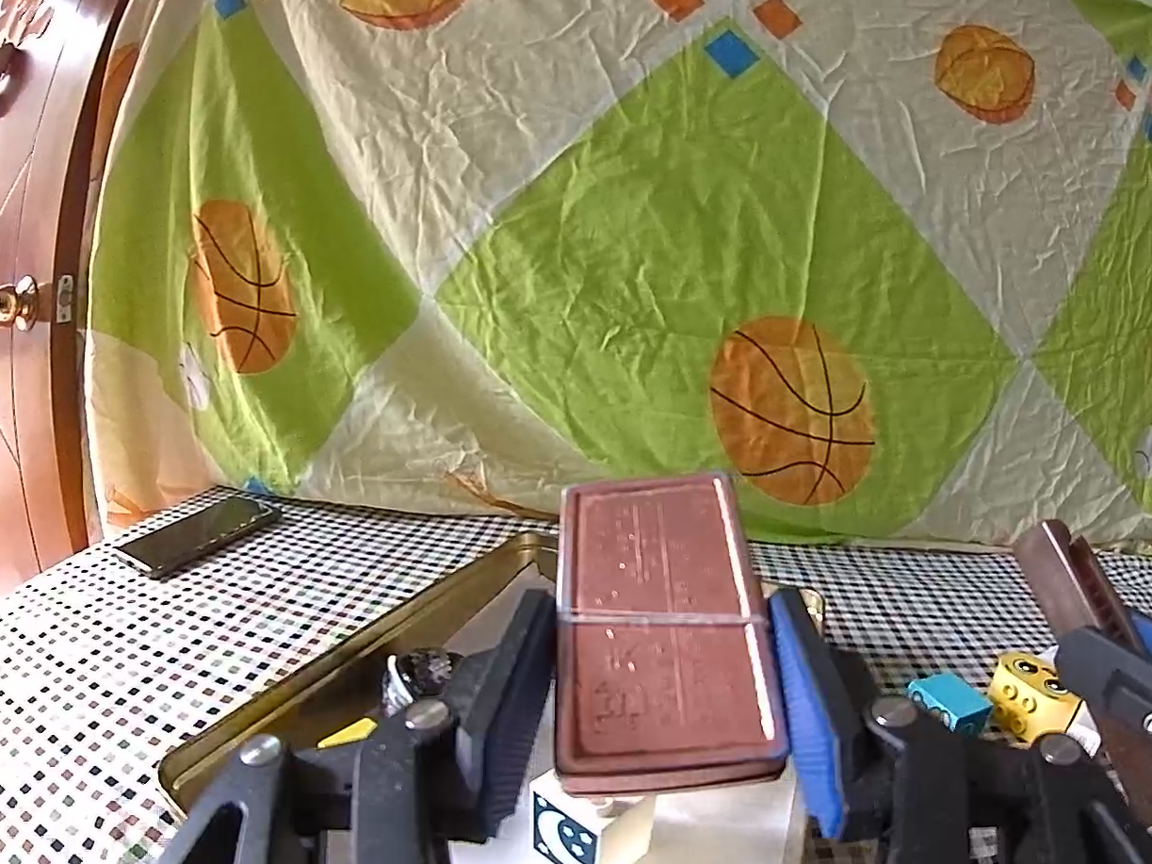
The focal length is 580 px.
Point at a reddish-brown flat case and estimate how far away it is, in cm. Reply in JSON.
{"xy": [663, 634], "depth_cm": 10.9}
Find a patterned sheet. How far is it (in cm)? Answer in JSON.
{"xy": [677, 210], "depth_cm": 43.0}
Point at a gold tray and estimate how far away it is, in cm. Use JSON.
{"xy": [338, 667], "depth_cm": 21.1}
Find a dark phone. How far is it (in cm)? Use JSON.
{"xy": [197, 535], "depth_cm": 35.9}
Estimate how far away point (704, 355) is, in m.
0.462
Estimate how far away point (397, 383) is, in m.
0.465
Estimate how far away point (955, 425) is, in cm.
49.3
